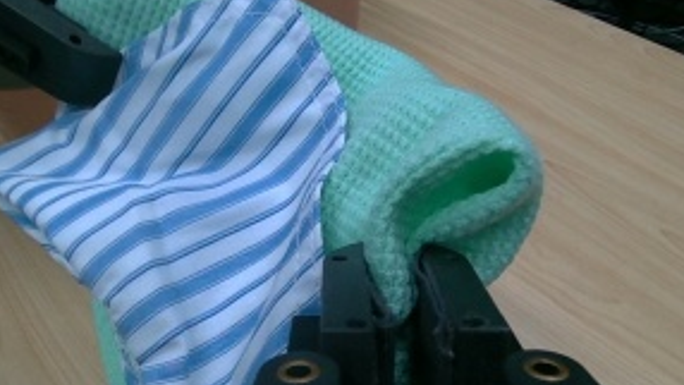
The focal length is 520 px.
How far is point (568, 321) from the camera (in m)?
0.249
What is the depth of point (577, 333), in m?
0.245
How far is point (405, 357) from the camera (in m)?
0.092
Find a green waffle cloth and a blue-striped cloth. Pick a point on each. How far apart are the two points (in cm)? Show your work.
Green waffle cloth: at (436, 178), depth ~ 9.4 cm
Blue-striped cloth: at (161, 185), depth ~ 12.2 cm
Difference across the image ~ 6.0 cm
Depth difference = 12.2 - 9.4 = 2.8 cm
Total distance = sqrt(difference across the image**2 + depth difference**2) = sqrt(6.0**2 + 2.8**2) = 6.6 cm
